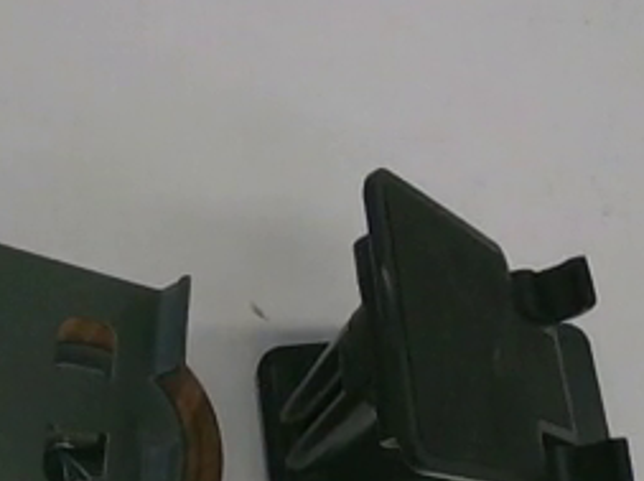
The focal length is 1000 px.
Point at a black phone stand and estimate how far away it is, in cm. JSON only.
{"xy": [446, 423], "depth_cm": 21.2}
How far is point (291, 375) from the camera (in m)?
0.320
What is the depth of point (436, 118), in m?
0.369
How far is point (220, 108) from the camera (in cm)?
35.3
